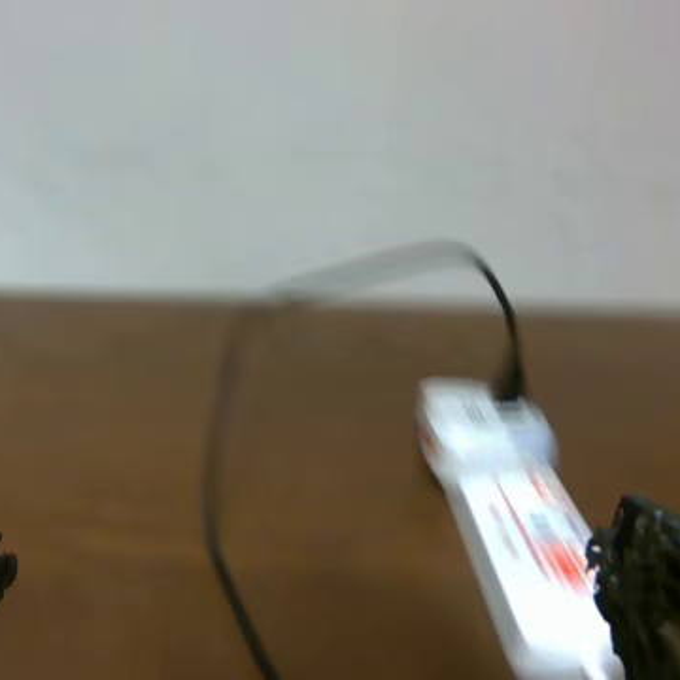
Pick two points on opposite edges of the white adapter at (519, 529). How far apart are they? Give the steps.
Real size ≈ 6.4 cm
Edges: (467, 550), (574, 509)
Size in pixels = √((574 − 467)² + (550 − 509)²) = 115 px
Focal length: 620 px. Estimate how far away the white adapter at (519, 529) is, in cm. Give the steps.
Depth = focal length × real size ÷ size in pixels = 620 × 6.4 ÷ 115 = 34.5 cm
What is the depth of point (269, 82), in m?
0.542
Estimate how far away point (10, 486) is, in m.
0.371
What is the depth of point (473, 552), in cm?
32.8
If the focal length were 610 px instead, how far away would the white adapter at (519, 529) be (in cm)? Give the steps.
Depth = focal length × real size ÷ size in pixels = 610 × 6.4 ÷ 115 = 33.9 cm
